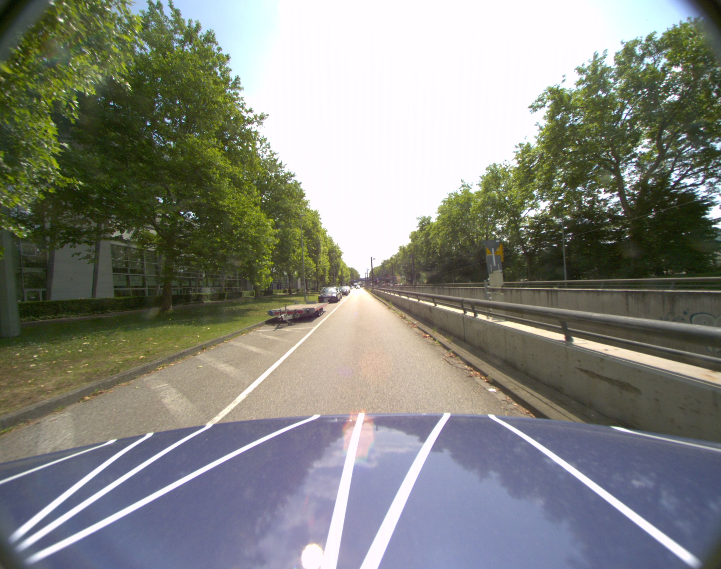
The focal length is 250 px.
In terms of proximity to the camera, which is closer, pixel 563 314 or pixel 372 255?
pixel 563 314

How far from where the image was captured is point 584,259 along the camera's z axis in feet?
80.4

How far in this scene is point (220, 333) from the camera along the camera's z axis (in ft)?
30.1

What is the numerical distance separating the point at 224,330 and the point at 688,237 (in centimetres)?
2895

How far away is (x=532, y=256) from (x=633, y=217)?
540 inches

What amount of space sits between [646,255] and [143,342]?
3091cm

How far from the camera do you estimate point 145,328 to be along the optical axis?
10.3 metres

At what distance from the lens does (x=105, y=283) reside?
30271mm

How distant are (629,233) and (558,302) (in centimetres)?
1162

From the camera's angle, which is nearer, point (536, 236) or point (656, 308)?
point (656, 308)

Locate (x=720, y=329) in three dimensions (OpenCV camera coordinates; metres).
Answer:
(10.17, 1.20, 7.18)

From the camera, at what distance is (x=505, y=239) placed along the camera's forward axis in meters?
38.4

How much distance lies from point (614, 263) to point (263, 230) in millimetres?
27528

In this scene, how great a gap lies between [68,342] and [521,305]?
2086 cm

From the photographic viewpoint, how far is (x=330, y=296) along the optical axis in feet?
77.3

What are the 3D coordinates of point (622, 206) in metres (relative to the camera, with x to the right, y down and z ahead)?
(25.14, -7.81, 24.39)

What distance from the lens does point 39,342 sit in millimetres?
8302

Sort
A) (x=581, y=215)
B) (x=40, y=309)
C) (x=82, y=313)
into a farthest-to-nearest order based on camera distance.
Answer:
(x=581, y=215) → (x=82, y=313) → (x=40, y=309)

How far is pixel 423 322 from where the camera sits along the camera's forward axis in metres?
9.56

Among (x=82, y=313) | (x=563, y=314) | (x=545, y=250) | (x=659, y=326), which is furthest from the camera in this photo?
(x=545, y=250)

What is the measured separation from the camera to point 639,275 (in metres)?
18.9

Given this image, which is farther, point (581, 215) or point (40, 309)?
point (581, 215)

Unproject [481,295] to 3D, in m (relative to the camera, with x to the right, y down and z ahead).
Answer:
(10.10, 0.71, 21.46)
